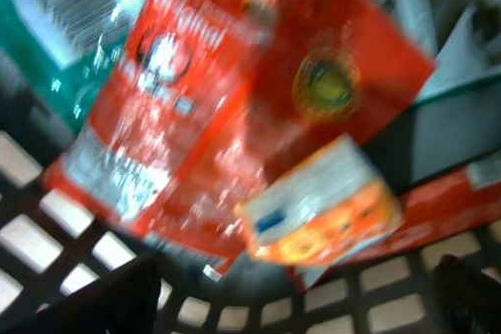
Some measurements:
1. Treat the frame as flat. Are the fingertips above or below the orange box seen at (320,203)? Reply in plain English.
In the frame, the fingertips are below the orange box seen at (320,203).
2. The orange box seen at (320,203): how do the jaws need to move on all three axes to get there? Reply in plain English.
1.0 cm right, 1.0 cm up and 2.1 cm forward in the hand's frame.
